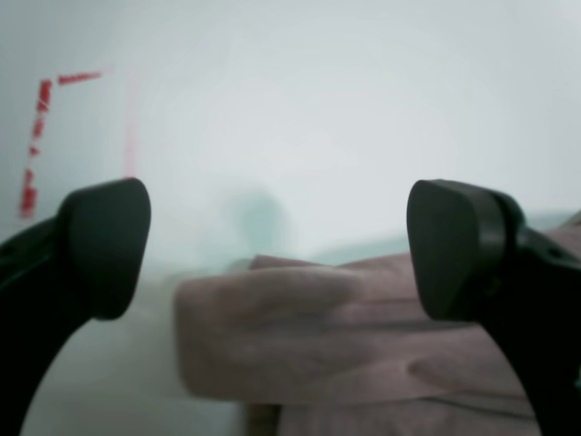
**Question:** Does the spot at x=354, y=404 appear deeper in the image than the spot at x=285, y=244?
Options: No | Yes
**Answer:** No

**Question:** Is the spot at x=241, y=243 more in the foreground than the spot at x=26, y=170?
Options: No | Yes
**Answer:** Yes

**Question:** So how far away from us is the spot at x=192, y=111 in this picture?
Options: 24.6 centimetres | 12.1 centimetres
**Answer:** 24.6 centimetres

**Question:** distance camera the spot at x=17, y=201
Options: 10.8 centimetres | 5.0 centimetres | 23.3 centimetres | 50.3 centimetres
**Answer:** 23.3 centimetres

